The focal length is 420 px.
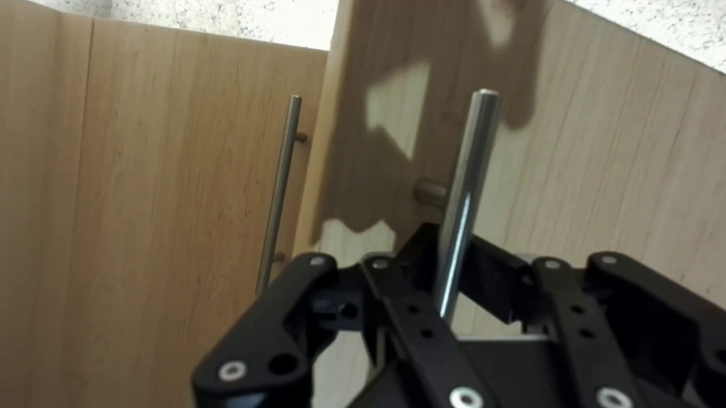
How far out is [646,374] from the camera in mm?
102

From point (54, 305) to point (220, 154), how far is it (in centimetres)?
34.0

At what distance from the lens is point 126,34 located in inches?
19.03

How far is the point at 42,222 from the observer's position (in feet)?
1.80

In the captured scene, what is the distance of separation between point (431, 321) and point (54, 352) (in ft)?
2.22

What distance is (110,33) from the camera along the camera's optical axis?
1.610ft

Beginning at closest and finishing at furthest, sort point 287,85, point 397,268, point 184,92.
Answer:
point 397,268 < point 287,85 < point 184,92

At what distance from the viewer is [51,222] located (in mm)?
546

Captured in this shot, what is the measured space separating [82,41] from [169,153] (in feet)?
0.59

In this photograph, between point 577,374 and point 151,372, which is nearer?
point 577,374

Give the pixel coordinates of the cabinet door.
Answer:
(595, 141)

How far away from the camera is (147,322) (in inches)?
20.37

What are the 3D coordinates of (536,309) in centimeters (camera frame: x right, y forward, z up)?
(4.0, 9.7, -2.4)

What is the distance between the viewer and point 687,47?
21.77 inches

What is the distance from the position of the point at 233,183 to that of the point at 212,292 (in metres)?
0.13

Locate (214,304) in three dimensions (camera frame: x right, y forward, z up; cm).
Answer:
(-17.6, 48.3, -11.6)

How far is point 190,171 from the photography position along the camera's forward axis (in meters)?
0.47

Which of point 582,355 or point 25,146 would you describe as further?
point 25,146
